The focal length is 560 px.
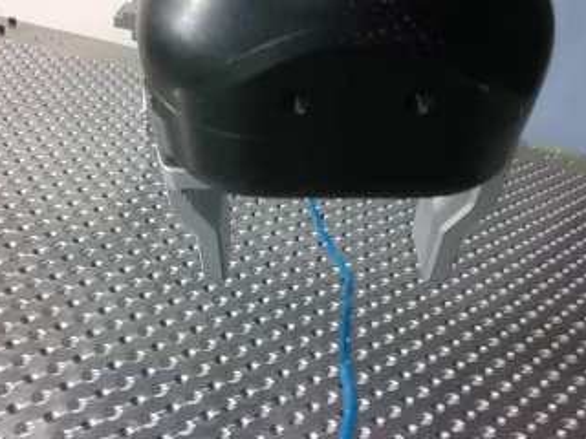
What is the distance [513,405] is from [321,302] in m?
0.144

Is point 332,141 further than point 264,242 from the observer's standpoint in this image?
No

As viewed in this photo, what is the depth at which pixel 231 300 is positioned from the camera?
390 mm

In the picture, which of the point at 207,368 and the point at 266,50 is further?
the point at 207,368

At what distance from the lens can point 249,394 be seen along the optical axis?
1.090 feet

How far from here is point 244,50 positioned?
7.6 centimetres

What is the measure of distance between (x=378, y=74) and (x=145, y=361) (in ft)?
0.972

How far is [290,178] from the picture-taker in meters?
0.091

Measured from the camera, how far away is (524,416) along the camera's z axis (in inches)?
14.33

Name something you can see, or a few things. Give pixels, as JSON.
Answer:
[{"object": "blue cable", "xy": [345, 302]}]

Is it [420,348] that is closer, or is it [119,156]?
[420,348]

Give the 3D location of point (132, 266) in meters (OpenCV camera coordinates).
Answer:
(-0.115, 0.033, 0.396)

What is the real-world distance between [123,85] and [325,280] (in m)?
0.344

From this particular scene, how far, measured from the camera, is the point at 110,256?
0.401 metres

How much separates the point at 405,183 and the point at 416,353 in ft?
1.044

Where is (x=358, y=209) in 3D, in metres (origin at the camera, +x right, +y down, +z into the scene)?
(0.060, -0.009, 0.517)

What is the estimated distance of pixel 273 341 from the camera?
14.51 inches

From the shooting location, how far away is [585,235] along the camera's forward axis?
22.39 inches
